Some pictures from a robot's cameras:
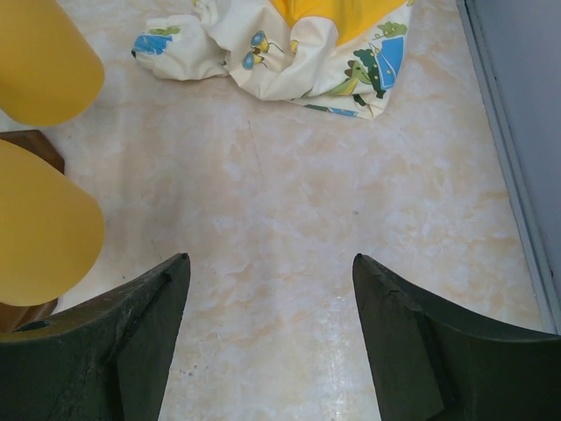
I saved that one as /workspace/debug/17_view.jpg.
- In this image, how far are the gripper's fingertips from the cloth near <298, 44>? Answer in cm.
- The fingertips are 25.4 centimeters from the cloth near <298, 44>.
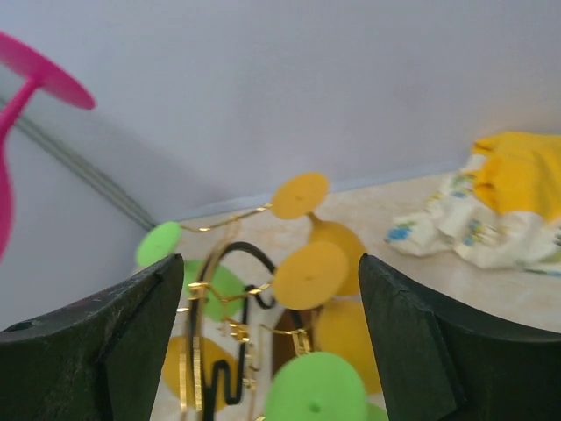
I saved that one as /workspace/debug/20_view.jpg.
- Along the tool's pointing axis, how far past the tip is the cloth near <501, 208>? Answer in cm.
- About 21.5 centimeters, forward only.
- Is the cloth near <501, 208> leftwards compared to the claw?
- Nope
